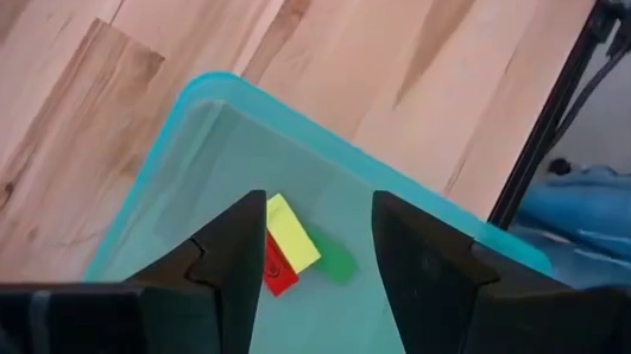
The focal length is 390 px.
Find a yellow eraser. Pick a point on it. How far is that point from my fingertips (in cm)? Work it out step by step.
Where the fingertips would meet: pixel (325, 211), depth ≈ 11.0 cm
Yellow eraser: pixel (283, 225), depth ≈ 25.0 cm
Ahead = object depth − fingertip depth = 25.0 − 11.0 = 14.0 cm
Right of the fingertips ≈ -1.4 cm
Down from the fingertips ≈ 3.4 cm
Total distance = √(ahead² + right² + down²) = √(14.0² + (-1.4)² + 3.4²) = 14.5 cm
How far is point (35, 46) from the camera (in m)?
0.213
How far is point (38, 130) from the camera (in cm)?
21.7
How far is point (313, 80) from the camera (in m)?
0.262
